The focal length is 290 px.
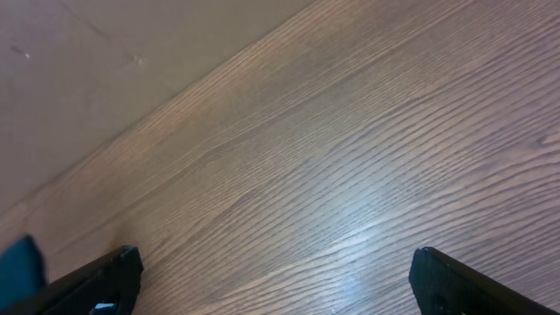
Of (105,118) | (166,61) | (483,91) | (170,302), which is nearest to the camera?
(483,91)

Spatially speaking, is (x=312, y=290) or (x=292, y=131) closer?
(x=312, y=290)

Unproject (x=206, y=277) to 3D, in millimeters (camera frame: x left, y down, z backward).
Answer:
(110, 178, -428)

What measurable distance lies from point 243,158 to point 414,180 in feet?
0.818

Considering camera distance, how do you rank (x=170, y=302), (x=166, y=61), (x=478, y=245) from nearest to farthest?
(x=478, y=245) → (x=170, y=302) → (x=166, y=61)

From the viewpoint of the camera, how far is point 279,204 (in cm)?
42.1

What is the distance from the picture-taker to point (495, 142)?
1.134ft

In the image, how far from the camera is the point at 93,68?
454 mm

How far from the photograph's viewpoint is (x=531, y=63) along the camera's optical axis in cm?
35.6

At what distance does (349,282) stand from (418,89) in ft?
0.886

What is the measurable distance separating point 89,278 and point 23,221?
0.767m

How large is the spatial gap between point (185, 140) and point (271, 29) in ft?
0.831

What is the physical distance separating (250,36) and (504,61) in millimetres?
383

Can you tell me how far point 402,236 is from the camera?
0.352 meters

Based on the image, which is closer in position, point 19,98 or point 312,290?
point 312,290

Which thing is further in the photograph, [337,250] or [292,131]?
[292,131]

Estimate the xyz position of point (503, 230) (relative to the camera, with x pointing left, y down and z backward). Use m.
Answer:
(-0.244, 0.080, -0.318)

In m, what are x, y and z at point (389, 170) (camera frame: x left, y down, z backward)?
(-0.143, 0.017, -0.380)

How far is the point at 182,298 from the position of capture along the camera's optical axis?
43.2 cm

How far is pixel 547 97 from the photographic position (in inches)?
13.39

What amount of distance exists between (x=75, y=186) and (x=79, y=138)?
0.357 feet

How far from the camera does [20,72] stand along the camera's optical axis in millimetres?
414

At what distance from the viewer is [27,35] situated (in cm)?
37.9
